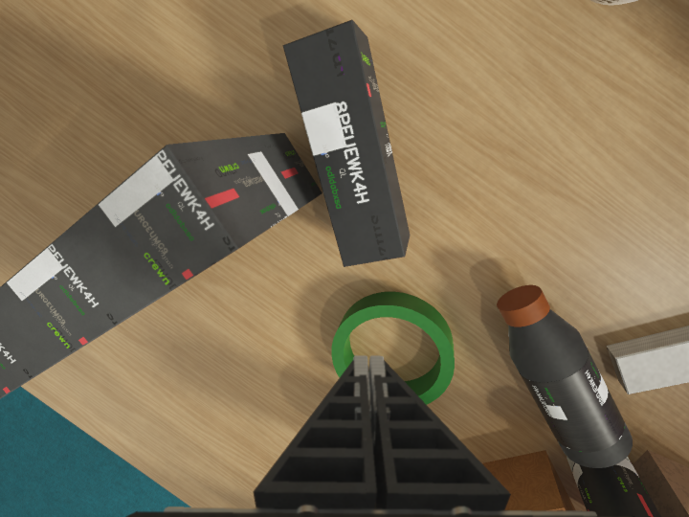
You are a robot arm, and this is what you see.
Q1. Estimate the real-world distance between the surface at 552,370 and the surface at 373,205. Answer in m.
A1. approx. 0.157 m

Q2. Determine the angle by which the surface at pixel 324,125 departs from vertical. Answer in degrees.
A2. approx. 90°

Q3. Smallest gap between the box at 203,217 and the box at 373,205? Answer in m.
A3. approx. 0.016 m

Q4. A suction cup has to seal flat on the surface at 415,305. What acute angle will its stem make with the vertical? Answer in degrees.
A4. approx. 89°

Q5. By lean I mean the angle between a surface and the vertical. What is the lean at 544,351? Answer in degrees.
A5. approx. 68°

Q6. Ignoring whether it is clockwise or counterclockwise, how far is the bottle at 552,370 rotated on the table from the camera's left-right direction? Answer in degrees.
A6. approx. 58°

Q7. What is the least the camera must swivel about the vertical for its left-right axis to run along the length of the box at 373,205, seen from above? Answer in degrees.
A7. approx. 75°

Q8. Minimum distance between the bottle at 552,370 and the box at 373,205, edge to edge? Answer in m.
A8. approx. 0.075 m

